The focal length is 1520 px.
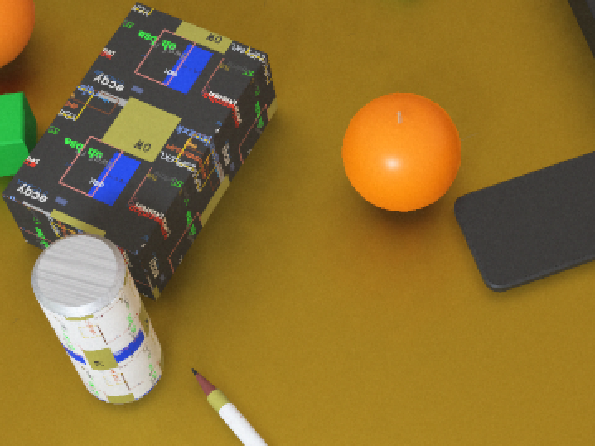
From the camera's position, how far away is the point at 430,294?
0.98m

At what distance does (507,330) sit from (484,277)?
0.04 m

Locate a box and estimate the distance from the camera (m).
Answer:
[146, 143], 0.976 m

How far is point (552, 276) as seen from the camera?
97.5 centimetres

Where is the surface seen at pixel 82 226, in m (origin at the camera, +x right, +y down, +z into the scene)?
(-0.134, 0.002, 0.950)

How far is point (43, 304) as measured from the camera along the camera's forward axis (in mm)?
851

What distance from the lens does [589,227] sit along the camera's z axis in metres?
0.98

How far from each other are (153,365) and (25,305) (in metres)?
0.11

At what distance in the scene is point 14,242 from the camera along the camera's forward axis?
102.5 cm

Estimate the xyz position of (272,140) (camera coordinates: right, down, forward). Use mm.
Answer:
(-17, -57, 1046)

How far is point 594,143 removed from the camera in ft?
3.35

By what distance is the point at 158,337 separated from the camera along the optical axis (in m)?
0.98

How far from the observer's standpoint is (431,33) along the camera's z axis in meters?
1.08
